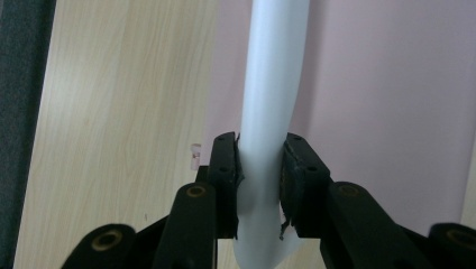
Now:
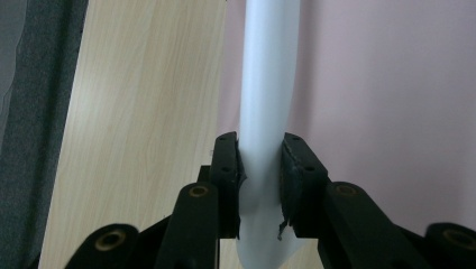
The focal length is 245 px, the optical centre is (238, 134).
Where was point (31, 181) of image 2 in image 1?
[16, 175]
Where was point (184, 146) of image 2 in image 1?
[166, 140]
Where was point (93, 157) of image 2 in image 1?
[69, 152]
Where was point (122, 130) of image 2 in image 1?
[100, 123]
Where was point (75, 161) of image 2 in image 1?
[50, 157]
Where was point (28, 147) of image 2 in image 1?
[11, 140]
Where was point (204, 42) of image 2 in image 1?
[187, 27]
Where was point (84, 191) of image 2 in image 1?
[60, 188]
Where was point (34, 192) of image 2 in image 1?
[19, 186]
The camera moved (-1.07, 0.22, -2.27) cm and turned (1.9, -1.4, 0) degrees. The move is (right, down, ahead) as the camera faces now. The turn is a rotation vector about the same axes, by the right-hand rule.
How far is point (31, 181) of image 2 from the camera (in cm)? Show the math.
In image 1: (16, 175)
Lens distortion: small
Without the rotation = (16, 175) rotated by (-1.9, 1.4, 0) degrees = (25, 182)
Parallax in x = 25 - 31 = -6 px, too small to triangulate
Depth ≈ 124.8 cm
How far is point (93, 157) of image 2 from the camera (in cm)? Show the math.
In image 1: (69, 152)
Lens distortion: small
Without the rotation = (69, 152) rotated by (-1.9, 1.4, 0) degrees = (77, 160)
Parallax in x = 77 - 93 = -16 px
Pixels from centre = 77 - 238 = -161 px
Depth = (focal length · move right - pixels from centre · move ahead) / parallax = (245 · (-1.07) - (-161) · (-2.27)) / (-16) = (-262.15 - 365.47) / (-16) = -627.62 / (-16) = 39.2 cm
